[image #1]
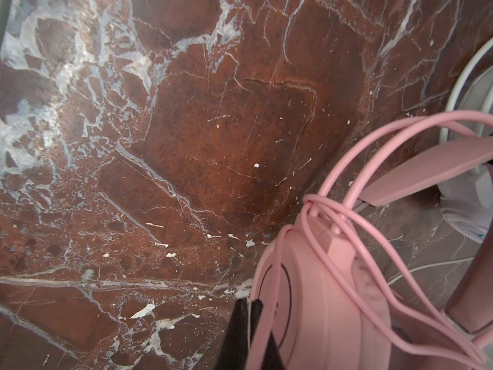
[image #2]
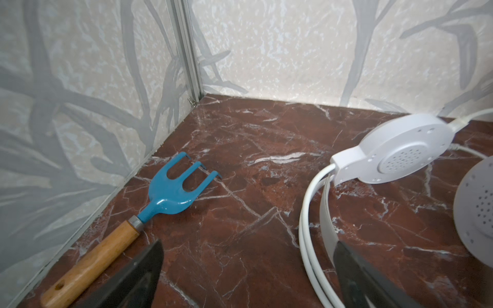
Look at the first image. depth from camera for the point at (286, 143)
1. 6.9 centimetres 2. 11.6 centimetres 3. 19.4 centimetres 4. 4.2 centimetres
3
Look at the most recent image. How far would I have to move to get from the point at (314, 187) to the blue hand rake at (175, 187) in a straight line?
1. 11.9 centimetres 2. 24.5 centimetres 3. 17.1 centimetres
3
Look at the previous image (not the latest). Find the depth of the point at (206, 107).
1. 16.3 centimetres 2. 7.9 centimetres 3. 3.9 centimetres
1
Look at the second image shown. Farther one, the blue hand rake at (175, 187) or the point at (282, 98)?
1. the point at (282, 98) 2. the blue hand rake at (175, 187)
1
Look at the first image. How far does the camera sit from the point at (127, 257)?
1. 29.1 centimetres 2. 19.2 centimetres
2
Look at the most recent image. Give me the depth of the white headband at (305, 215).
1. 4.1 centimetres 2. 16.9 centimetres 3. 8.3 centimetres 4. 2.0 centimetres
2
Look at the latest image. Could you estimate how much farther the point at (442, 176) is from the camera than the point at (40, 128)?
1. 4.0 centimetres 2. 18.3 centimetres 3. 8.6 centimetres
1
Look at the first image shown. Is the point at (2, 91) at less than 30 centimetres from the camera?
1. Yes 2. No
1
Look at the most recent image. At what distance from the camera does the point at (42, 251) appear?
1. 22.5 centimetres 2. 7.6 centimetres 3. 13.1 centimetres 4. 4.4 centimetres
1
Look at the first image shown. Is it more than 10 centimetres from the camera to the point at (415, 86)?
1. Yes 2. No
1
